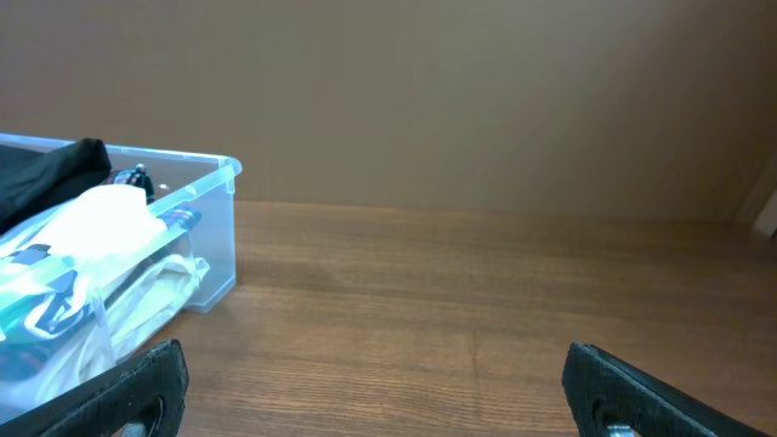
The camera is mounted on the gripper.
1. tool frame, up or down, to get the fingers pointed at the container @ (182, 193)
Down
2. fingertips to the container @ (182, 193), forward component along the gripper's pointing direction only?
9 in
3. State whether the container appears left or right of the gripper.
Left
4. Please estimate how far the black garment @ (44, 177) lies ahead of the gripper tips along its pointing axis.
10 in
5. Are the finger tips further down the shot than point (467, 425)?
No
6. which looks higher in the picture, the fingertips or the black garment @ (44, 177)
The black garment @ (44, 177)
